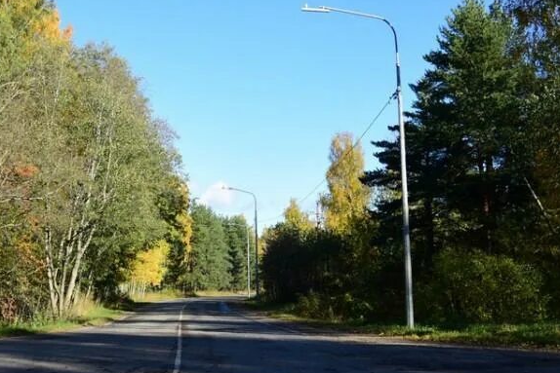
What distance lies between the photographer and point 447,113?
1513 inches

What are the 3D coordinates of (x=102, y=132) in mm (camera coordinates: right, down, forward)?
(-9457, -2854, 42639)

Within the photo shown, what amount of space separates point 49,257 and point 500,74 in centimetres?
2239

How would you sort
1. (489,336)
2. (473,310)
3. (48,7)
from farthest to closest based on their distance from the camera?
(48,7), (473,310), (489,336)

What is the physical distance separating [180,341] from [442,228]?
68.4ft

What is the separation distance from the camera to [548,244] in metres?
32.9

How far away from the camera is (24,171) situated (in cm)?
2960

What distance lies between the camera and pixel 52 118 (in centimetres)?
3480

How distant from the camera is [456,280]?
30829 mm

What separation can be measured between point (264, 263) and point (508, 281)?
44.0 metres

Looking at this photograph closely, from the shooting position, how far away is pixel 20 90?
2788 centimetres

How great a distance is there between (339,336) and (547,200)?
12.5 m

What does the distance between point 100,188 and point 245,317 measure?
34.3ft

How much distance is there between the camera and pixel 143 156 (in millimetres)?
45728

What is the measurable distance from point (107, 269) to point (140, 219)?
1367cm

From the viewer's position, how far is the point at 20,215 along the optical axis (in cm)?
3015

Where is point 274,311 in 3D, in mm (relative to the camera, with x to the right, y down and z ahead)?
(-468, 8564, 56883)

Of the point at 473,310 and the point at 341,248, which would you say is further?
the point at 341,248

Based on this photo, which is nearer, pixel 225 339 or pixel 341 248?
pixel 225 339

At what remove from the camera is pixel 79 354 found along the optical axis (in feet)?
57.4

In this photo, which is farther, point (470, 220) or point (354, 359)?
point (470, 220)

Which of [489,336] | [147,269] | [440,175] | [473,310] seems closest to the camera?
[489,336]

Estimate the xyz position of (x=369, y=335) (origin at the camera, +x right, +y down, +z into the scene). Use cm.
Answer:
(272, 464, 2627)
